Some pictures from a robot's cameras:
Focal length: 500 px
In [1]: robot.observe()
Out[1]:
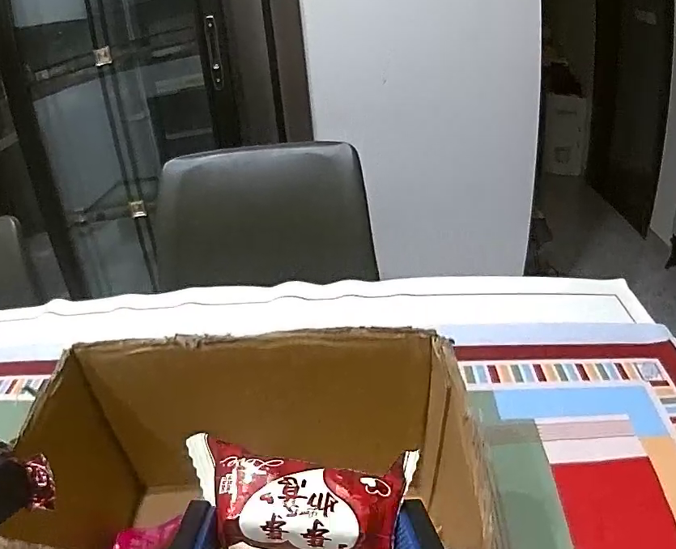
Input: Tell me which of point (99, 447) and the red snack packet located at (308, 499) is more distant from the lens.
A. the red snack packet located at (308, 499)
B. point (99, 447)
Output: B. point (99, 447)
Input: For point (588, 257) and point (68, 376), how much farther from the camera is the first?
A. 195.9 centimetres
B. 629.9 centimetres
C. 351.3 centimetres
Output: A. 195.9 centimetres
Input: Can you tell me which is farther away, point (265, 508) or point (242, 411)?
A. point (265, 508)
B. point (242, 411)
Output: B. point (242, 411)
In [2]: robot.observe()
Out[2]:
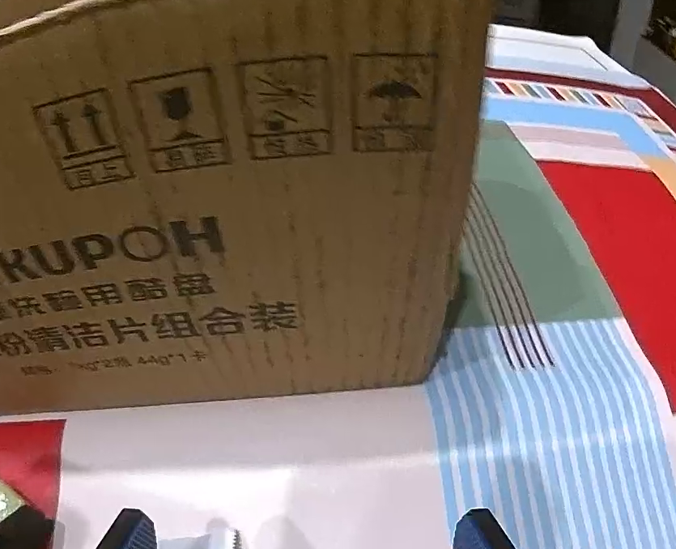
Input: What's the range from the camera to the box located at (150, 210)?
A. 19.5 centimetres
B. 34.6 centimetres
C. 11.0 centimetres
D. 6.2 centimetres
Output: C. 11.0 centimetres
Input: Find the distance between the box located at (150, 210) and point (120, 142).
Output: 2.0 centimetres
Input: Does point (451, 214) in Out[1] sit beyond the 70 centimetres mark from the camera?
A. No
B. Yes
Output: B. Yes
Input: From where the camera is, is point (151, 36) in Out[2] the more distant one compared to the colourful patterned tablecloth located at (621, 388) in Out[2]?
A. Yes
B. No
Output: B. No
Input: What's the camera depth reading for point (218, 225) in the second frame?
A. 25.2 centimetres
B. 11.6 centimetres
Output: B. 11.6 centimetres
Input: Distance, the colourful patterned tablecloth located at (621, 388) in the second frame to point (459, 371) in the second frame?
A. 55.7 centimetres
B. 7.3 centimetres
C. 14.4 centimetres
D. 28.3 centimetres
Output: B. 7.3 centimetres
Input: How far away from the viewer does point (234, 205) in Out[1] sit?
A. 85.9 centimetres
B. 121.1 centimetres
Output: A. 85.9 centimetres
